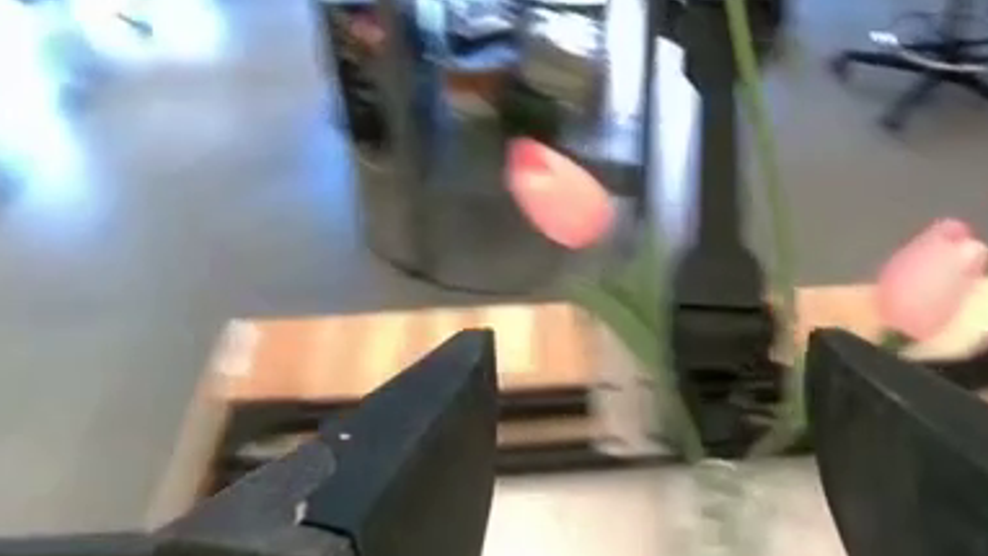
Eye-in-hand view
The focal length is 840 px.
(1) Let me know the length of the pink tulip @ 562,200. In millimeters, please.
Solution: 54 mm
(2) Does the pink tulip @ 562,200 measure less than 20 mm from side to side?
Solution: No
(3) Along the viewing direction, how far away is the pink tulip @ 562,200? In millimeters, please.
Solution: 353 mm
